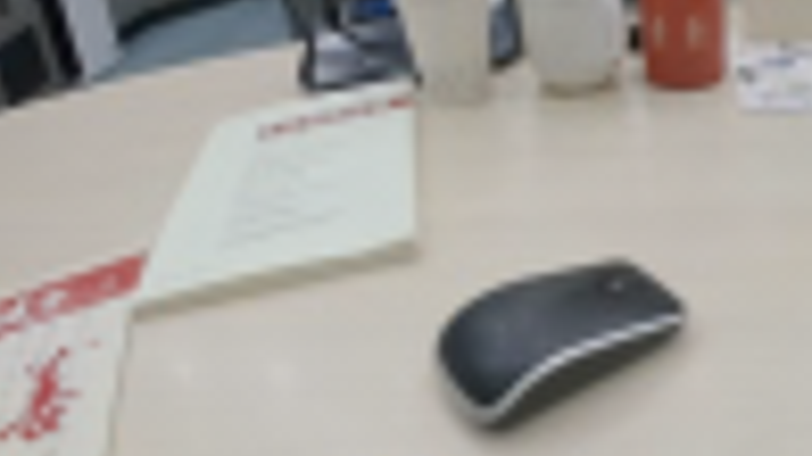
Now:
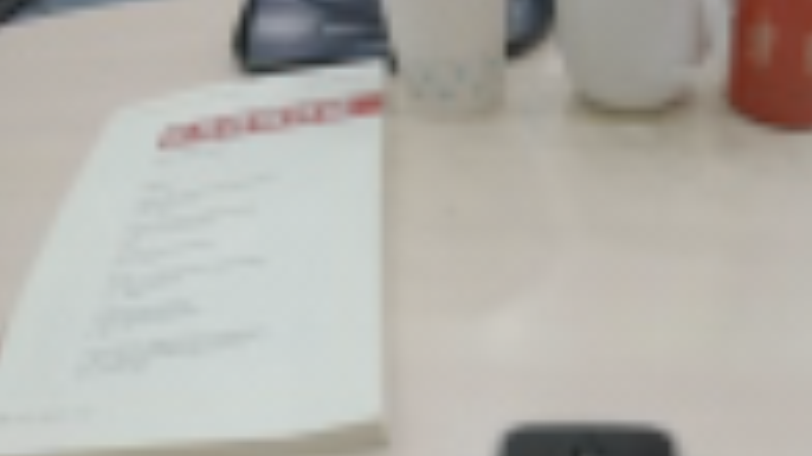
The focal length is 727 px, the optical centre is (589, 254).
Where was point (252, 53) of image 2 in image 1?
[316, 78]
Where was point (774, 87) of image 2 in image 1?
[670, 60]
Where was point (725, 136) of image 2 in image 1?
[642, 98]
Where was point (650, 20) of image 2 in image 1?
[579, 24]
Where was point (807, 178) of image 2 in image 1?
[695, 114]
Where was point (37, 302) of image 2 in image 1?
[180, 223]
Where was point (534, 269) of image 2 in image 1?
[510, 173]
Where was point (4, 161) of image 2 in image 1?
[125, 164]
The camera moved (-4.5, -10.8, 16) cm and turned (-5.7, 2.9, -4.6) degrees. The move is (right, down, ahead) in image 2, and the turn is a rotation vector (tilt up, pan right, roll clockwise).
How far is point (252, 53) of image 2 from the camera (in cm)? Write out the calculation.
In image 1: (316, 78)
Lens distortion: too large to triangulate
Depth: about 41.0 cm
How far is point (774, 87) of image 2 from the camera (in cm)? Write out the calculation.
In image 1: (670, 60)
Lens distortion: small
With the camera's turn undone = (670, 60) rotated by (5.7, -2.9, 4.6) degrees = (654, -13)
Disparity in x = 654 - 774 = -120 px
Pixels from centre = 654 - 589 = 65 px
Depth = (focal length * move right - pixels from centre * move ahead) / disparity = (727 * (-4.5) - 65 * 16) / (-120) = (-3271.5 - 1040) / (-120) = -4311.5 / (-120) = 35.9 cm
